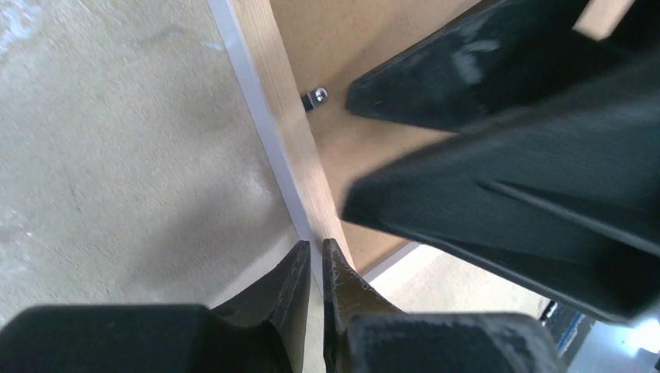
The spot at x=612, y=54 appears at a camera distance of 0.11 metres.
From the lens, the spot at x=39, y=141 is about 0.11 metres away.
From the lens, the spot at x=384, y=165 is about 0.08 metres away.
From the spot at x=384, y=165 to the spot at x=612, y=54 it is 0.09 metres.
